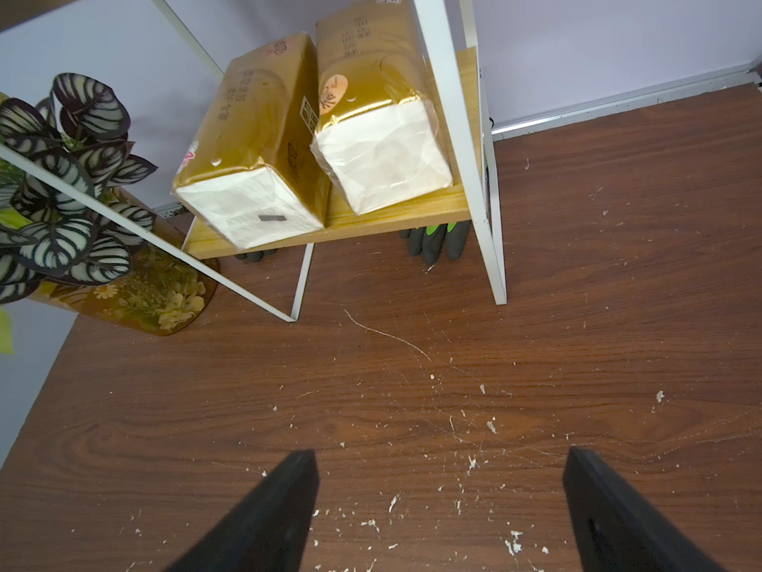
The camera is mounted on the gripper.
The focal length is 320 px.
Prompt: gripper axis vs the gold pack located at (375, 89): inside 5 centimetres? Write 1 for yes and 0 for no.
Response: 0

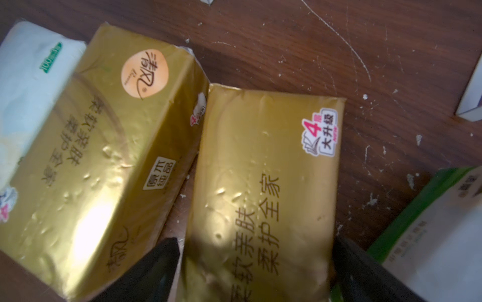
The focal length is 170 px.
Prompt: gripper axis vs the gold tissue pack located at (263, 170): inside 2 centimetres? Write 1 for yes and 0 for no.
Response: 0

